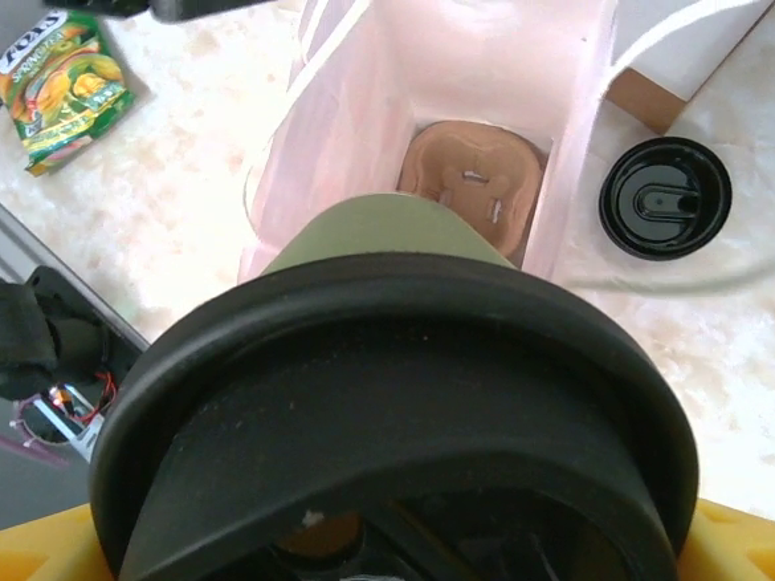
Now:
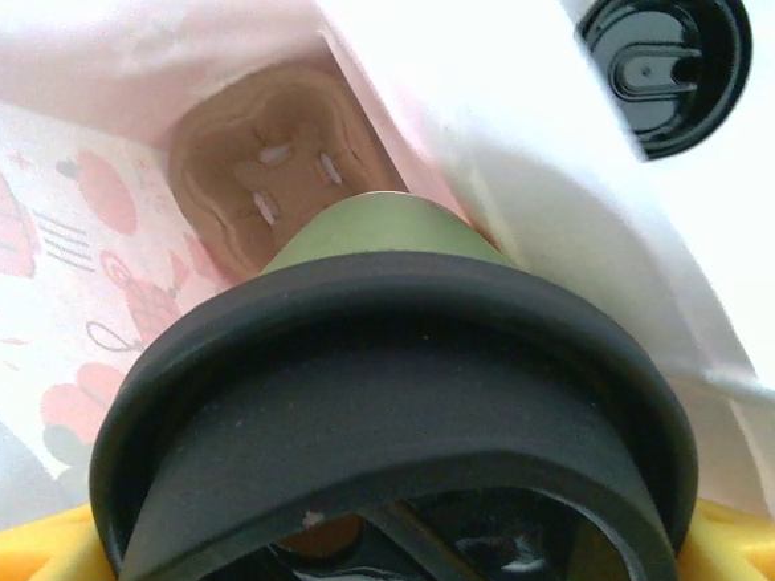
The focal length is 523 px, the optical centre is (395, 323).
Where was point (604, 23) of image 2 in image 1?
[630, 170]
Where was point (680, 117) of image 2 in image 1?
[685, 234]
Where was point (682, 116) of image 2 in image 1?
[687, 233]
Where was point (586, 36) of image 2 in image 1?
[616, 177]
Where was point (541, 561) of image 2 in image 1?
moved
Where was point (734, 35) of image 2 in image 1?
[719, 183]
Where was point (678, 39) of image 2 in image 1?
[684, 184]
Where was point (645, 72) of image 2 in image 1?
[659, 202]
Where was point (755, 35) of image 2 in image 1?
[743, 189]
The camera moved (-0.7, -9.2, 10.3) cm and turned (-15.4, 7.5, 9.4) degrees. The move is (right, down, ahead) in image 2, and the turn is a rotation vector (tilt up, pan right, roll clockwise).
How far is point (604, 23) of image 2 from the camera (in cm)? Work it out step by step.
Match in image 1: (630, 170)
Lens distortion: small
Without the rotation = (630, 170) rotated by (15.4, -7.5, -9.4) degrees = (535, -23)
Parallax in x = 535 - 604 = -69 px
Pixels from centre = 535 - 395 = 140 px
Depth = (focal length × move right - pixels from centre × move ahead) / parallax = (523 × (-0.7) - 140 × 10.3) / (-69) = (-366.1 - 1442) / (-69) = -1808.1 / (-69) = 26.2 cm
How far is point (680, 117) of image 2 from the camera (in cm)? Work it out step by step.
Match in image 1: (685, 234)
Lens distortion: small
Without the rotation = (685, 234) rotated by (15.4, -7.5, -9.4) degrees = (594, 46)
Parallax in x = 594 - 680 = -86 px
Pixels from centre = 594 - 395 = 199 px
Depth = (focal length × move right - pixels from centre × move ahead) / parallax = (523 × (-0.7) - 199 × 10.3) / (-86) = (-366.1 - 2049.7) / (-86) = -2415.8 / (-86) = 28.1 cm
